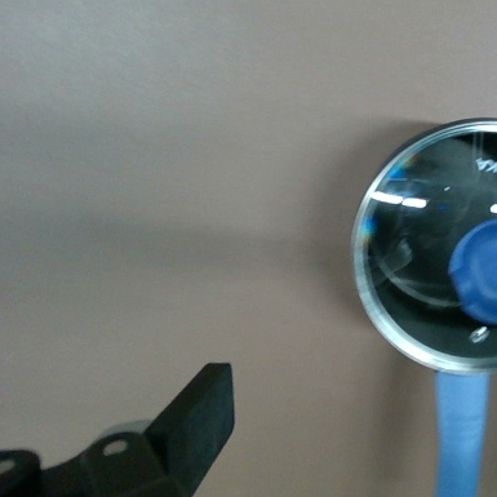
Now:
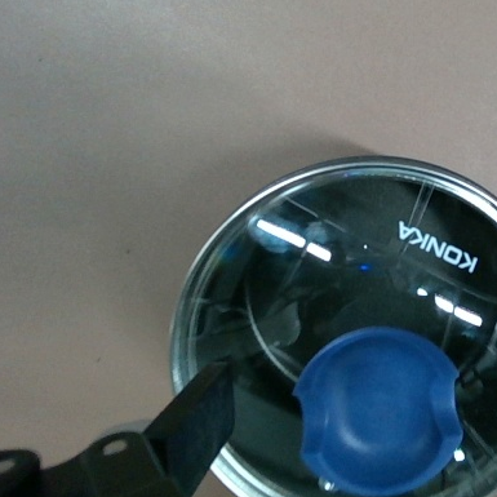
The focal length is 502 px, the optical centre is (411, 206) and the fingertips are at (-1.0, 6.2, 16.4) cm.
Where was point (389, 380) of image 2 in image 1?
out of view
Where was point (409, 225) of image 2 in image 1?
[482, 160]
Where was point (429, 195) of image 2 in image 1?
[481, 140]
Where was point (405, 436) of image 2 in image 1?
out of view
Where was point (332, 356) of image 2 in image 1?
[465, 247]
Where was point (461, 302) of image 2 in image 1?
out of view
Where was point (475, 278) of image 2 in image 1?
out of view
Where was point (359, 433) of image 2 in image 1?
[492, 288]
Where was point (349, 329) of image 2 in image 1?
[468, 231]
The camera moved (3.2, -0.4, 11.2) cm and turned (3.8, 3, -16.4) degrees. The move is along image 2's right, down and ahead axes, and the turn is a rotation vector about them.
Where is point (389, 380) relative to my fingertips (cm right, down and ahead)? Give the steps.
Match in image 1: out of view, so can't triangulate
Depth ≈ 17.5 cm
Right of the camera = (x - centre x) · depth / focal length = (389 - 411) · 17.5 / 502 = -0.8 cm
Down from the camera = (y - centre y) · depth / focal length = (380 - 206) · 17.5 / 502 = 6.1 cm
Offset = (right, down, depth) - fingertips = (-0.8, 6.1, 17.5) - (-1.0, 6.2, 16.4) = (0.2, -0.1, 1.1) cm
Would the fingertips close on that exact spot? maybe
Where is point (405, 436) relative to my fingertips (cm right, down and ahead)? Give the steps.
Match in image 1: out of view, so can't triangulate
Depth ≈ 17.4 cm
Right of the camera = (x - centre x) · depth / focal length = (405 - 411) · 17.4 / 502 = -0.2 cm
Down from the camera = (y - centre y) · depth / focal length = (436 - 206) · 17.4 / 502 = 8.0 cm
Offset = (right, down, depth) - fingertips = (-0.2, 8.0, 17.4) - (-1.0, 6.2, 16.4) = (0.8, 1.8, 1.0) cm
Would the fingertips close on that exact spot? no
